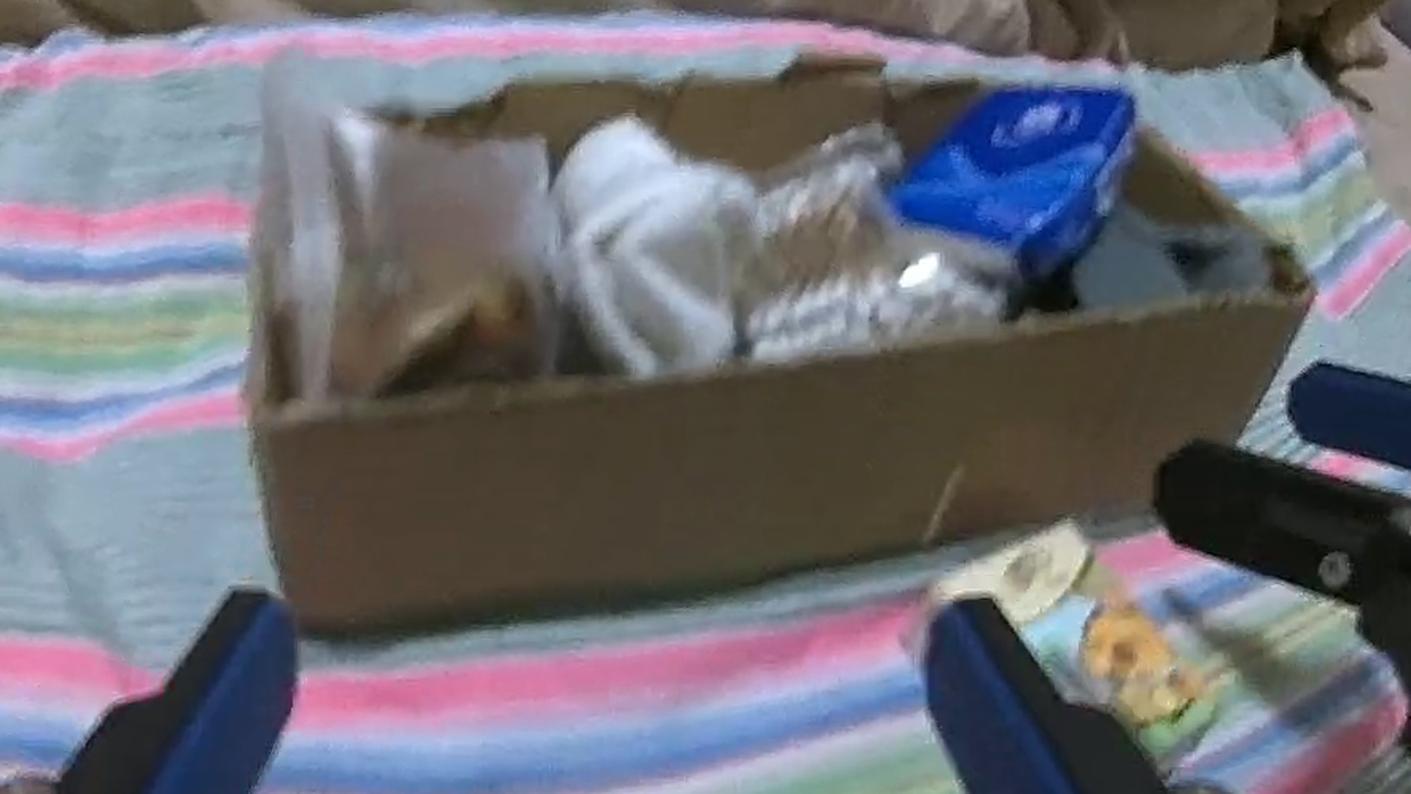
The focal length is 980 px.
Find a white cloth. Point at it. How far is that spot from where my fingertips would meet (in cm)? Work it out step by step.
Where the fingertips would meet: pixel (601, 613), depth ≈ 13.1 cm
White cloth: pixel (657, 229), depth ≈ 19.2 cm
Forward = object depth − fingertip depth = 19.2 − 13.1 = 6.1 cm
Right of the fingertips ≈ 1.1 cm
Down from the fingertips ≈ -6.0 cm
Straight-line distance = √(forward² + right² + down²) = √(6.1² + 1.1² + (-6.0)²) = 8.6 cm
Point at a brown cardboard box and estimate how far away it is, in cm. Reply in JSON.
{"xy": [570, 487], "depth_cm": 17.4}
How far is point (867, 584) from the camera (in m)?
0.21
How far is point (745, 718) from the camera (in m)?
0.19
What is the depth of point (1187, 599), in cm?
22.5
